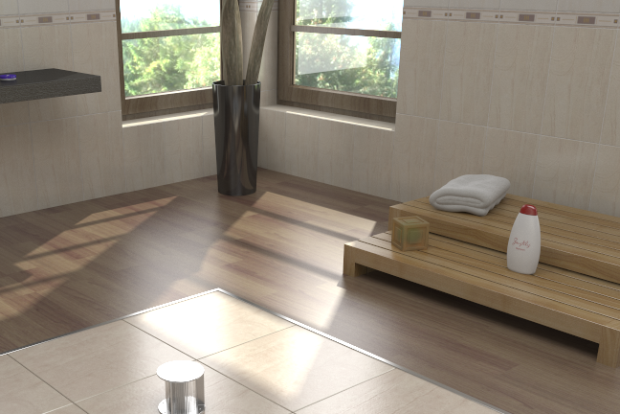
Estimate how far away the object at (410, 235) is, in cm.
371.5
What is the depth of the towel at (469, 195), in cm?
404.5
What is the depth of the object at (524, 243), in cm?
336.4
